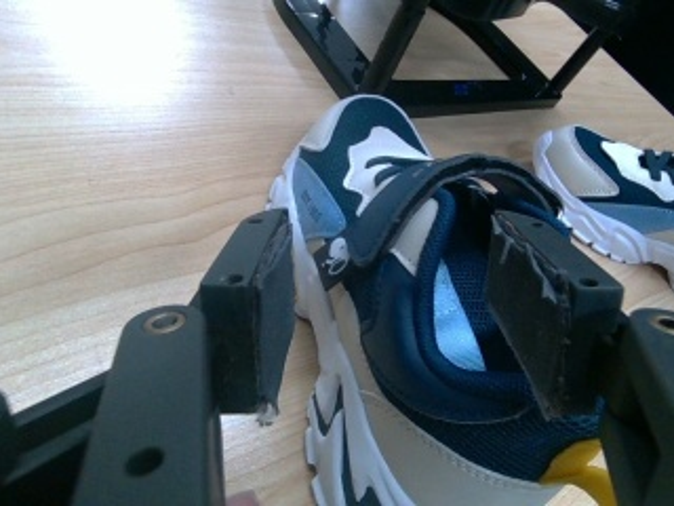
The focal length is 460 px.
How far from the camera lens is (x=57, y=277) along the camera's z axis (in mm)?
177

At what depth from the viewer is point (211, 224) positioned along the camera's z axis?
21.6cm

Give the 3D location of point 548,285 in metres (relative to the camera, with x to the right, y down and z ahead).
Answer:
(0.038, 0.006, 0.080)

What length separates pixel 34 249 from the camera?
17.9 centimetres

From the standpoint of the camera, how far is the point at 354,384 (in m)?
0.152

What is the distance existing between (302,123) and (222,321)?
226 millimetres

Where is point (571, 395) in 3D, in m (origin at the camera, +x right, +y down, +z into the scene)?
(0.041, 0.025, 0.078)

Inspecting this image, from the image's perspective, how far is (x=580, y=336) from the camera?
74 millimetres

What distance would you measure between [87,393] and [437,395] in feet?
0.265

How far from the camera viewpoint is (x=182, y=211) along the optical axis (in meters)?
0.214

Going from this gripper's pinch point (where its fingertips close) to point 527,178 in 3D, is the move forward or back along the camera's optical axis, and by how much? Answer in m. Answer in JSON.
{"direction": "forward", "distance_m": 0.053}

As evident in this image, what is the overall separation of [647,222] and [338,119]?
9.52 inches

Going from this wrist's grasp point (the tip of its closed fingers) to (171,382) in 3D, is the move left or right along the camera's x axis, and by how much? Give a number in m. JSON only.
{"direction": "left", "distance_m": 0.032}

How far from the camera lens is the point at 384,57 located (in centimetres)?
28.4

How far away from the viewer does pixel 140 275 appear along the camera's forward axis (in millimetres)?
189

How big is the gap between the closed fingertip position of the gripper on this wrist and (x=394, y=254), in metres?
0.032

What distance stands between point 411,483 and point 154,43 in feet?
0.892

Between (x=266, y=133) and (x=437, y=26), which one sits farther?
(x=437, y=26)

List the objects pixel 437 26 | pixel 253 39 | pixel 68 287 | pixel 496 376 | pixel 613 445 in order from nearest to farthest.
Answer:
1. pixel 613 445
2. pixel 496 376
3. pixel 68 287
4. pixel 253 39
5. pixel 437 26

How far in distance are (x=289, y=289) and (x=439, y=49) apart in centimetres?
39.7

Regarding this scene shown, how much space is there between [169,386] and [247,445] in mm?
118

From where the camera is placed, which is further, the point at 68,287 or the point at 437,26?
the point at 437,26

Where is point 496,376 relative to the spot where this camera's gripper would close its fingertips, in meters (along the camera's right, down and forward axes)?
(0.029, 0.036, 0.005)

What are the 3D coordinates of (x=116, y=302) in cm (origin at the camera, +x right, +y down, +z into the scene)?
(-8.4, 1.9, 17.9)

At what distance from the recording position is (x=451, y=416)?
0.115 meters

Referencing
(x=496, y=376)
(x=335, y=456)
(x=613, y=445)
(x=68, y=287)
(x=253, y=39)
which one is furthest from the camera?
(x=253, y=39)

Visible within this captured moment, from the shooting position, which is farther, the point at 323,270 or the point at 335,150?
the point at 335,150
